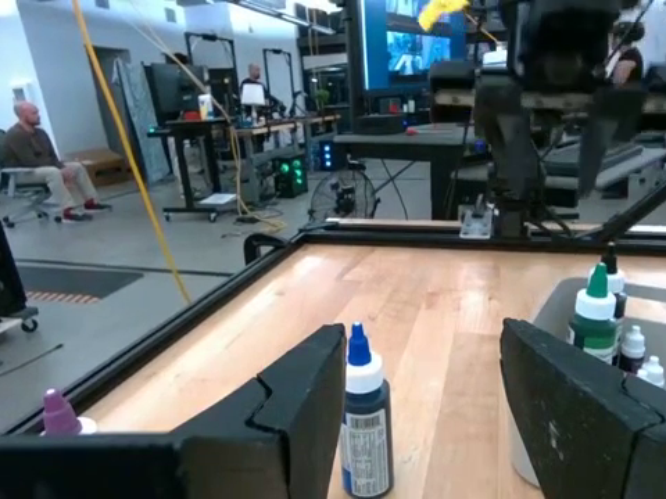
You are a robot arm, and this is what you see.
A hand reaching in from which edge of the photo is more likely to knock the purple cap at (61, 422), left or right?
left
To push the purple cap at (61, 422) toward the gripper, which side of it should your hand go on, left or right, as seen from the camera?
left
